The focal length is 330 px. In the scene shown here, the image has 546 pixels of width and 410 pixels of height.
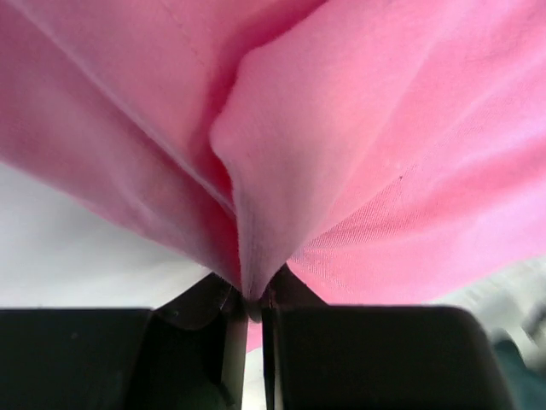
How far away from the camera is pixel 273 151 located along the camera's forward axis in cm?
9.7

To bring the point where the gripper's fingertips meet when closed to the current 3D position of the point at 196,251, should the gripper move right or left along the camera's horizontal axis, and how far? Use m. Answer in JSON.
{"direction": "left", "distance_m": 0.020}

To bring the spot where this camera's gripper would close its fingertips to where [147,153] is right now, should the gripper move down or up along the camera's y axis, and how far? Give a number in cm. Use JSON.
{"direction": "up", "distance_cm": 3.6}

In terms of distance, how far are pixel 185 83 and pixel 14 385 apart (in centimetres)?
8.8

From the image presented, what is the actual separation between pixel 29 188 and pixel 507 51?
0.578 feet

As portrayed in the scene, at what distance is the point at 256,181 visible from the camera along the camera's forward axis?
9.8 centimetres

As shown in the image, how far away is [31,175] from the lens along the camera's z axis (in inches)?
4.24

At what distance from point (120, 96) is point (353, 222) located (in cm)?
11.0

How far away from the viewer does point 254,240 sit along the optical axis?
0.347 ft

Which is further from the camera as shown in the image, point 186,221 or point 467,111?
point 467,111

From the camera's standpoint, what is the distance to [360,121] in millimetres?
112

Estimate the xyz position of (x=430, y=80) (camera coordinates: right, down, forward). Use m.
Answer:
(0.058, -0.047, 0.120)

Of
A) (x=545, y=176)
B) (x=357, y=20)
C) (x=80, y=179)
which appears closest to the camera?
(x=357, y=20)

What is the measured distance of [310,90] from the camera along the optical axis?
9.3 cm

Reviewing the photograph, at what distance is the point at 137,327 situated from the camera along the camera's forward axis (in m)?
0.04

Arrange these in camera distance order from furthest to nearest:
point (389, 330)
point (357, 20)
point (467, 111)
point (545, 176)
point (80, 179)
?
1. point (545, 176)
2. point (467, 111)
3. point (80, 179)
4. point (357, 20)
5. point (389, 330)

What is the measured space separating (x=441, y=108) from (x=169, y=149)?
0.342 feet

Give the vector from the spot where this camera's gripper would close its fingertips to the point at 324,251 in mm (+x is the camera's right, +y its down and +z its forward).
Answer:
(33, 4, 19)

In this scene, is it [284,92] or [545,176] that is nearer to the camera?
[284,92]

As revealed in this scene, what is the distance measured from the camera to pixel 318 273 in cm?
17.8

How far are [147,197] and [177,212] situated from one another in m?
0.01

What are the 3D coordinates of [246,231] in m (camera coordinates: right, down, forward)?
(-0.007, 0.007, 0.103)

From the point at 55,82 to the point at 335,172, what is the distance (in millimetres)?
94

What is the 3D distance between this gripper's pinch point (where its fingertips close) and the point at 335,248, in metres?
0.04

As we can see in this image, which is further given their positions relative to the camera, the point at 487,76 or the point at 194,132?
the point at 487,76

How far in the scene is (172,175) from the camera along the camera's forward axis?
112 mm

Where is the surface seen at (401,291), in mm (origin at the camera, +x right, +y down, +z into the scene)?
(87, 53, 219)
